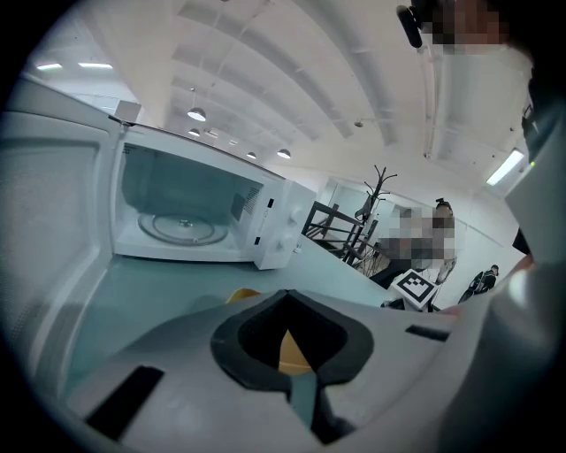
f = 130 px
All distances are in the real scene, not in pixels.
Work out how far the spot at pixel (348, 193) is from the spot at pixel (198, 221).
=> 562.9 centimeters
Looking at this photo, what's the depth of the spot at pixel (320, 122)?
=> 381.3 centimeters
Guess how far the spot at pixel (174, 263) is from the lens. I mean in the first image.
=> 24.7 centimeters
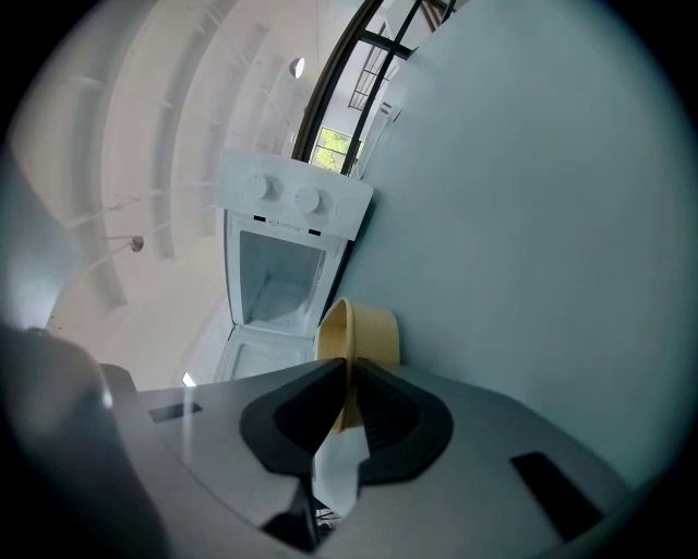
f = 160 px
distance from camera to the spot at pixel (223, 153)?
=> 17.0 centimeters
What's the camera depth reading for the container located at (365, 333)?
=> 12.2 centimeters
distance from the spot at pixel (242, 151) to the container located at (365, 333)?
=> 28.5 centimeters
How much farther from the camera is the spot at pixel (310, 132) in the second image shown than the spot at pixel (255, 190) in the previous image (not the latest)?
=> 22.4 centimeters
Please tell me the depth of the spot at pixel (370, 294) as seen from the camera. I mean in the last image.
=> 22.8 centimeters
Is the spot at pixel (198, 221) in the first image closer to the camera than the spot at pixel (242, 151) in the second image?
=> no
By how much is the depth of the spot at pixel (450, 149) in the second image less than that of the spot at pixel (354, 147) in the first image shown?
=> 398.7 centimeters
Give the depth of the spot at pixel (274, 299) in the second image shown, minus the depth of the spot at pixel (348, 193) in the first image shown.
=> -453.0 centimeters
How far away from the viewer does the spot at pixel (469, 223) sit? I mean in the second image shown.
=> 9.5 centimeters
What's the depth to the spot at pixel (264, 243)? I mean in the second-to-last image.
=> 34.0 centimeters
